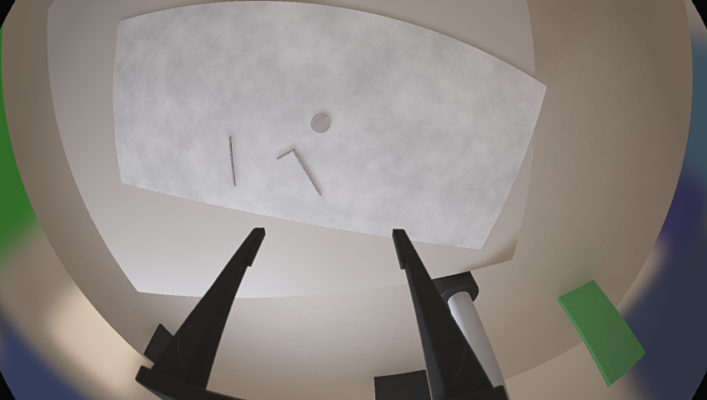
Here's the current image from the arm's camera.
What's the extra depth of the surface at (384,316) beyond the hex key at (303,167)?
Around 1324 millimetres.
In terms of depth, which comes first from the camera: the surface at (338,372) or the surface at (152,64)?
The surface at (152,64).
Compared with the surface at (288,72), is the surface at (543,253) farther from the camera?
Yes.
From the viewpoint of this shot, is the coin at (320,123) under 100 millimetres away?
No.
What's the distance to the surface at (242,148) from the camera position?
Around 301 millimetres.
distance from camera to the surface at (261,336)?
Around 1801 millimetres.
